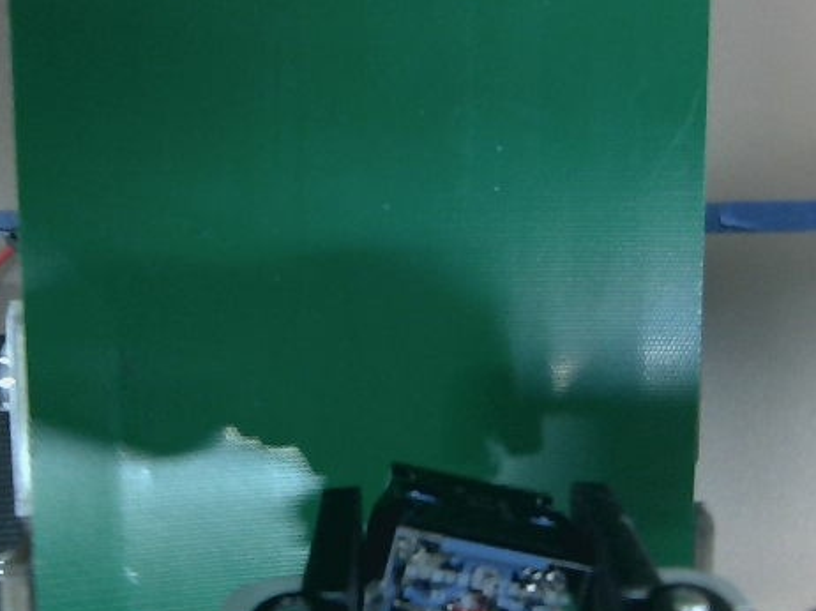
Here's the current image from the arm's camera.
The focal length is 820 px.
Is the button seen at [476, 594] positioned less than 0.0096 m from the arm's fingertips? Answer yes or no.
No.
